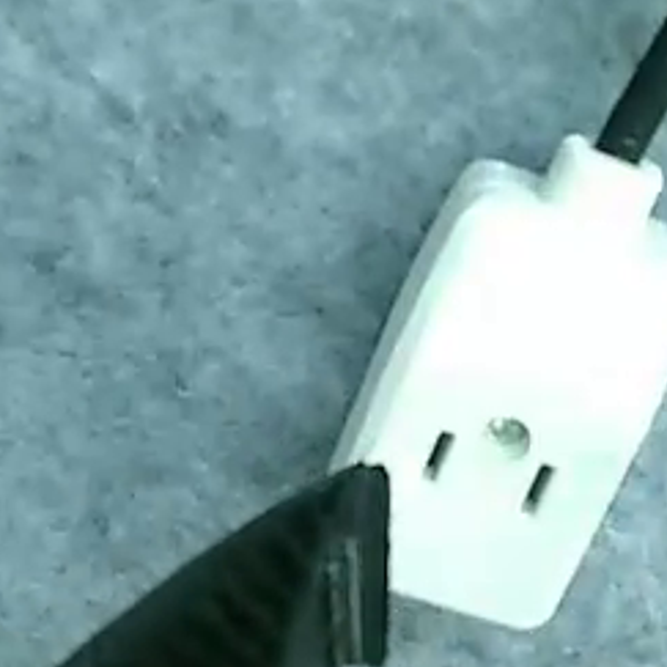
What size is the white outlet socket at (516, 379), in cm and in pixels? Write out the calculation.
Actual size ≈ 5.6 cm
Opposite edges: (425, 603), (609, 153)
Apparent size = √((609 − 425)² + (603 − 153)²) = 486 px
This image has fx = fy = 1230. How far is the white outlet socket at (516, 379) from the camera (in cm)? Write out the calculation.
Distance from the camera = focal length × actual size ÷ apparent size = 1230 × 5.6 ÷ 486 = 14.2 cm
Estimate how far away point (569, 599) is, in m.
0.165
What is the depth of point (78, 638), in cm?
16.6
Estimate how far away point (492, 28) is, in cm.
13.8
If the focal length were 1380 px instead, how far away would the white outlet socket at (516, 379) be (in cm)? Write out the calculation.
Distance from the camera = focal length × actual size ÷ apparent size = 1380 × 5.6 ÷ 486 = 15.9 cm
